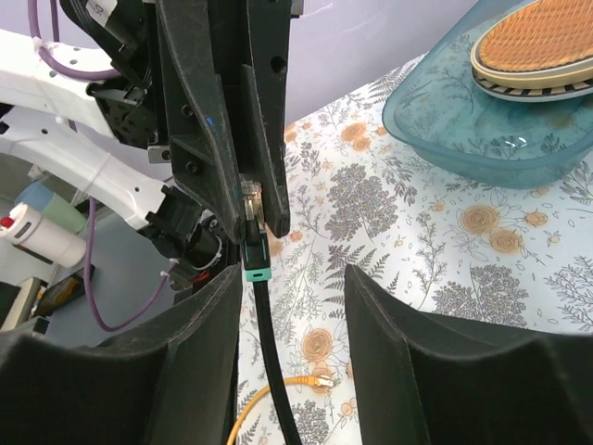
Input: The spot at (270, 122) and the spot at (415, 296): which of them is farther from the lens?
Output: The spot at (415, 296)
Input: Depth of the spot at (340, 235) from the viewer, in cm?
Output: ~50.7 cm
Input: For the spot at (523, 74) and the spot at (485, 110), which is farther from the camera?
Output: The spot at (485, 110)
